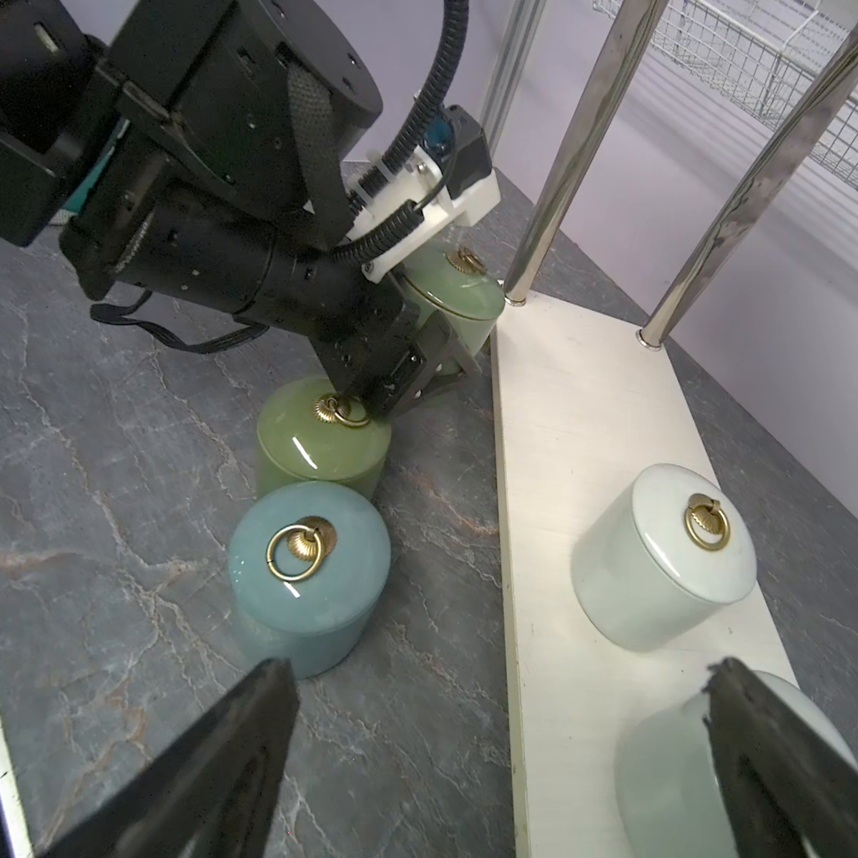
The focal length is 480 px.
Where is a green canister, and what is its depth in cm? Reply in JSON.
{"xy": [322, 439], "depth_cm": 27.2}
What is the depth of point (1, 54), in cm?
13.8
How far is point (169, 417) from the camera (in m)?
0.334
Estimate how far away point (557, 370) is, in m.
0.427
